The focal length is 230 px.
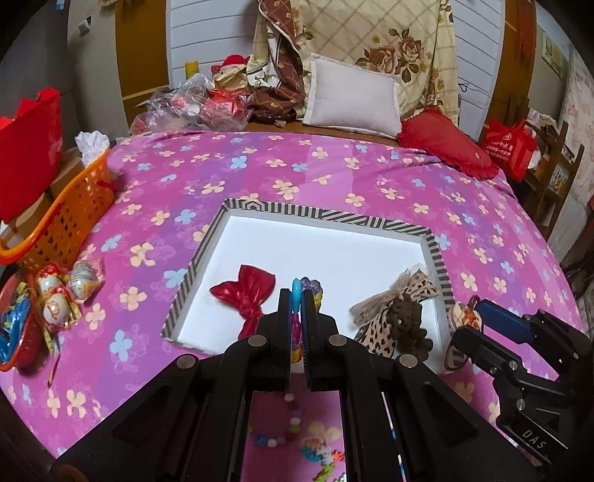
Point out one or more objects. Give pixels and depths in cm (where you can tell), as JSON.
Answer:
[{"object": "orange basket", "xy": [63, 219]}, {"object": "red bow", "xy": [249, 293], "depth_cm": 25.0}, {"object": "leopard-print bow", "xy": [394, 315], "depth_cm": 23.0}]

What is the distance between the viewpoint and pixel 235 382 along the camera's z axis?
0.190 feet

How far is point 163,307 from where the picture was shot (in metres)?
0.25

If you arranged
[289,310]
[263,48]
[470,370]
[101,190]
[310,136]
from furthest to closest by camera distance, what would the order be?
[263,48]
[310,136]
[101,190]
[470,370]
[289,310]

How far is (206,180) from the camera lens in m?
0.44

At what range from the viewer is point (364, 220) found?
0.33 meters

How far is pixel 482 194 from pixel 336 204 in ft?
1.69

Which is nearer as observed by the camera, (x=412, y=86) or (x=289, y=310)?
(x=289, y=310)

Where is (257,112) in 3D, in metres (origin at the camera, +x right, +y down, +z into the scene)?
(-0.139, -0.490, 0.756)

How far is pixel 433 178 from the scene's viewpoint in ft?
1.72

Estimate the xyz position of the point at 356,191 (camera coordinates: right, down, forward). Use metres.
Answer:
(0.125, -0.102, 0.437)

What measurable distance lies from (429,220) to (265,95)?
2.353 feet

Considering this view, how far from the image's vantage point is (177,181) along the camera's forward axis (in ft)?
1.43

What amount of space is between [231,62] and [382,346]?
43.92 inches

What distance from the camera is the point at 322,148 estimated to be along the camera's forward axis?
55.9cm

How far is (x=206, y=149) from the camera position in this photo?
545mm

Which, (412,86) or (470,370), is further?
(412,86)

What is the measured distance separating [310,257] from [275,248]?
51 mm
